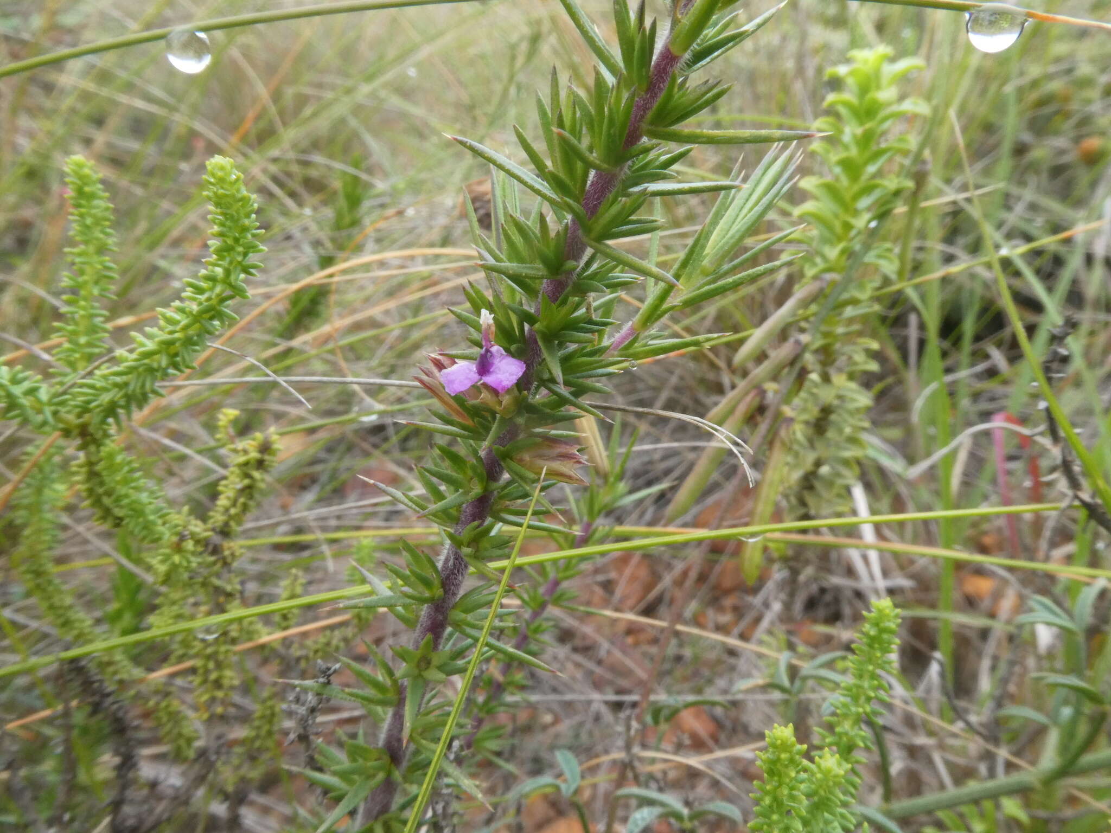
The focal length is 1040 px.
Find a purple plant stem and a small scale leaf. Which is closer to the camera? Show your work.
Purple plant stem: pixel (523, 630), depth: about 20.3 cm
Small scale leaf: pixel (729, 136), depth: about 13.2 cm
Comparison: 13.2 < 20.3
Answer: small scale leaf
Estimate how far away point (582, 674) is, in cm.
27.6
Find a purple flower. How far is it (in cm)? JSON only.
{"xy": [484, 365], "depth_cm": 13.3}
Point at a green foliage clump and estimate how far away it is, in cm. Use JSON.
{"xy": [848, 271], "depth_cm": 22.4}
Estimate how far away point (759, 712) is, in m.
0.27
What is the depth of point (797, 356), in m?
0.23
